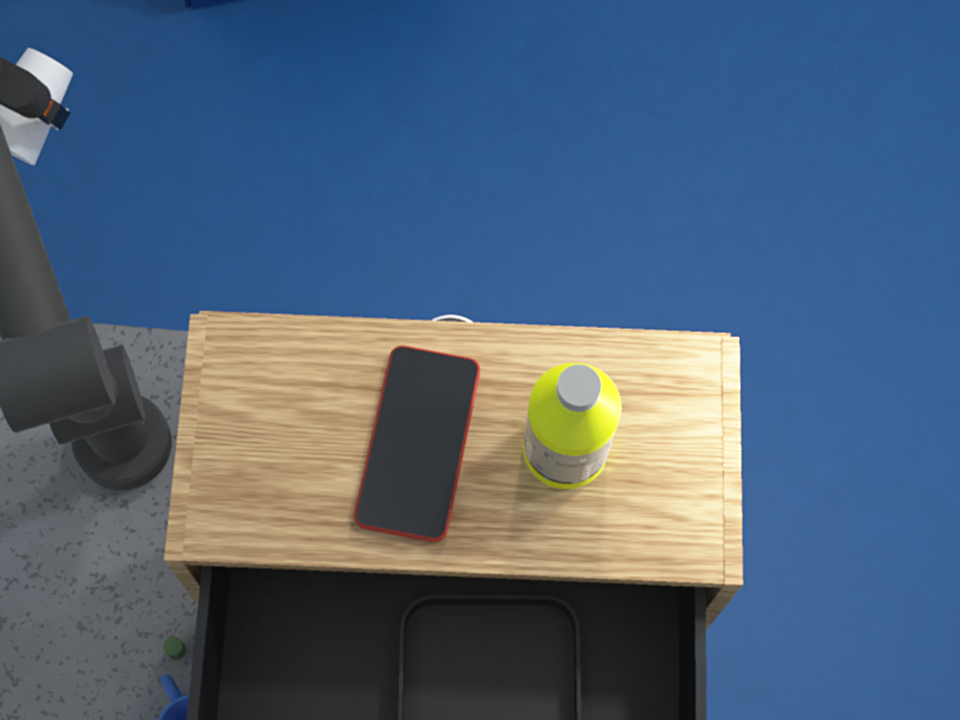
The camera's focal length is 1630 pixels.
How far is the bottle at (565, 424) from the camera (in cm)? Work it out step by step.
Actual span ≈ 6.2 cm
Opposite edges: (527, 417), (613, 434)
Span in pixels = √((613 − 527)² + (434 − 417)²) = 88 px
Distance from the camera = focal length × actual span / span in pixels = 1630 × 6.2 / 88 = 114.8 cm
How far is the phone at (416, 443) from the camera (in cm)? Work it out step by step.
Actual span ≈ 14.8 cm
Opposite edges: (398, 535), (435, 351)
Span in pixels = √((435 − 398)² + (535 − 351)²) = 188 px
Distance from the camera = focal length × actual span / span in pixels = 1630 × 14.8 / 188 = 128.3 cm
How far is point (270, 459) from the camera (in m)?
1.244
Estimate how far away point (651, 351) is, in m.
1.279
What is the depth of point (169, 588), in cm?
178.7
